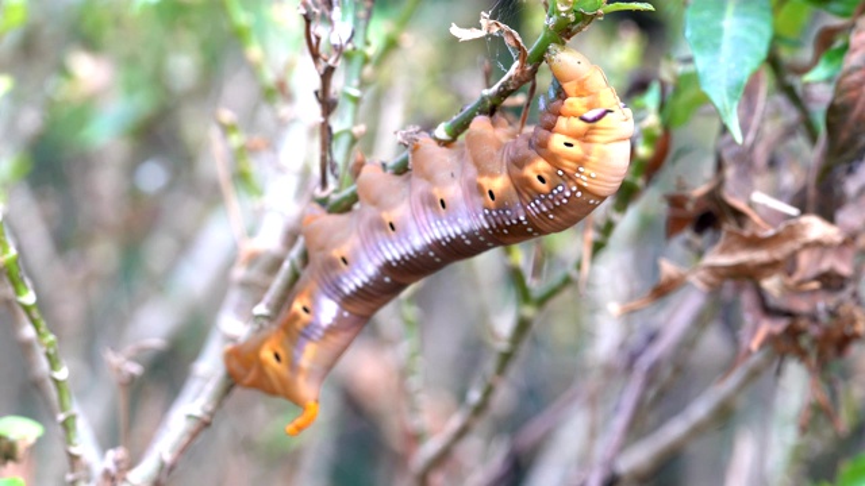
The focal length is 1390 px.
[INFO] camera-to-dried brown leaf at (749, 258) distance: 26 cm
